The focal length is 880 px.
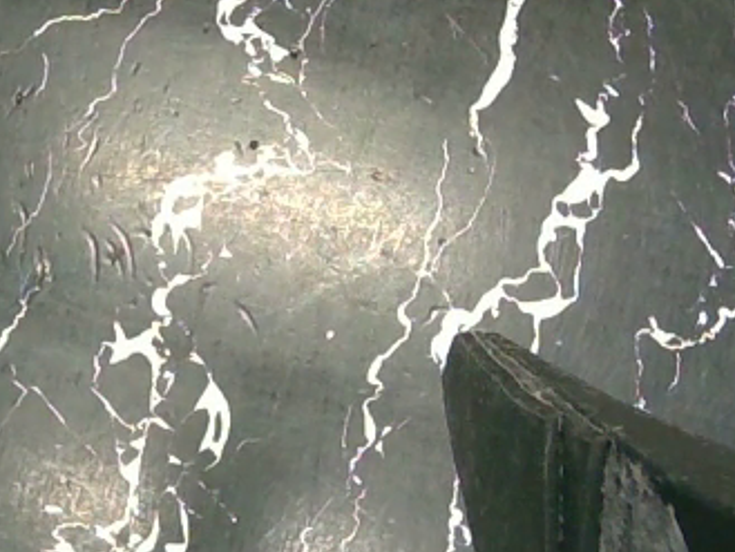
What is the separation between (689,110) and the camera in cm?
33.4

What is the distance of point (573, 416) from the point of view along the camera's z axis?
106mm

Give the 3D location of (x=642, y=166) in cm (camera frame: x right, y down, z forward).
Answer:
(9.7, -4.0, 33.1)

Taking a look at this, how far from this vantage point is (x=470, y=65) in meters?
0.324

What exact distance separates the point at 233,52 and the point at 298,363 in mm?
114

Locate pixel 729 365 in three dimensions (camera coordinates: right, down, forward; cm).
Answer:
(12.6, 3.1, 33.3)

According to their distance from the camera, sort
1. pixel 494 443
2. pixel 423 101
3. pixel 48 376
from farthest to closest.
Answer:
pixel 423 101 → pixel 48 376 → pixel 494 443

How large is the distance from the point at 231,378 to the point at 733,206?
19.0 centimetres

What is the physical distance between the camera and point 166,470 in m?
0.306

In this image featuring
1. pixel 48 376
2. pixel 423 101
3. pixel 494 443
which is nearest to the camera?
pixel 494 443

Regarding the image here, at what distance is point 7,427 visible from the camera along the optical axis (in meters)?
0.299

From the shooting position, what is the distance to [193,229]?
310 millimetres

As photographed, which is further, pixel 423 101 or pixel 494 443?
pixel 423 101

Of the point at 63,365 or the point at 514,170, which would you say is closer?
the point at 63,365

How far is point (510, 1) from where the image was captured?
0.327 m

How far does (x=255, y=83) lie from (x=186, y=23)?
0.111 feet

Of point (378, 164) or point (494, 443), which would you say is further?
point (378, 164)

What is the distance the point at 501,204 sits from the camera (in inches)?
12.76

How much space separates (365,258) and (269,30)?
90 mm

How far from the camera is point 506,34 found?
1.070ft

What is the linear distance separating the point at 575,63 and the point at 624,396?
4.73 inches

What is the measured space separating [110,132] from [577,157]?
0.168 metres

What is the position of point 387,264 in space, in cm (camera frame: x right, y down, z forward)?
(0.6, -0.4, 31.8)
